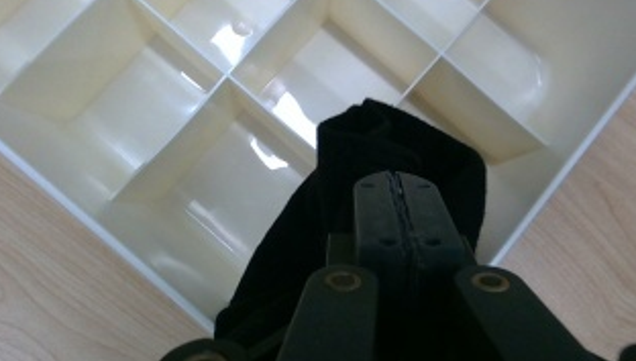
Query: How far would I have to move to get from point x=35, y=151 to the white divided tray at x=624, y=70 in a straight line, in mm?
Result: 220 millimetres.
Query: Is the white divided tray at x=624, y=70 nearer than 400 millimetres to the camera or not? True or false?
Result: True.
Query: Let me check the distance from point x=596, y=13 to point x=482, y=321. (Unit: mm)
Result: 179 millimetres.
